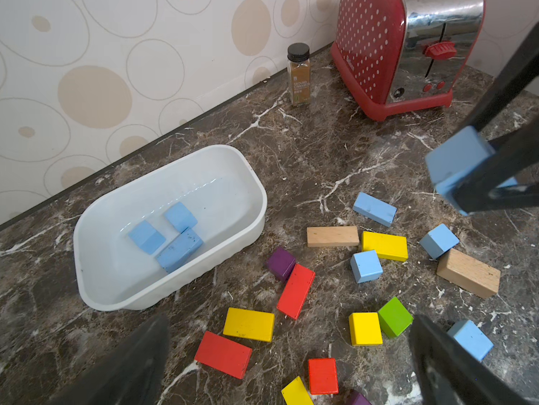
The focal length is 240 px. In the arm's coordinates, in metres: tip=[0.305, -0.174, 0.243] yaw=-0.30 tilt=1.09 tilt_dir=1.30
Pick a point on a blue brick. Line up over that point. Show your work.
Blue brick: pixel (375, 209)
Spot straight below the gripper: (302, 359)
Gap right in the picture ≈ 0.119 m
Gap up in the picture ≈ 0.180 m
Picture right, in the arm's axes = (cos(yaw), sin(yaw)) = (cos(-0.30), sin(-0.30)) = (0.955, -0.296)
Picture up, in the arm's axes = (-sin(yaw), cos(yaw)) = (0.296, 0.955)
Move = gap right × picture right + gap up × picture up = 0.119 × (0.955, -0.296) + 0.180 × (0.296, 0.955) = (0.167, 0.137) m
Goal = tip + move = (0.305, -0.174) + (0.167, 0.137) = (0.472, -0.037) m
Length of the move = √(0.167² + 0.137²) = 0.216 m
Lined up to begin with (within 0.02 m)? 0.216 ≥ 0.02, so no
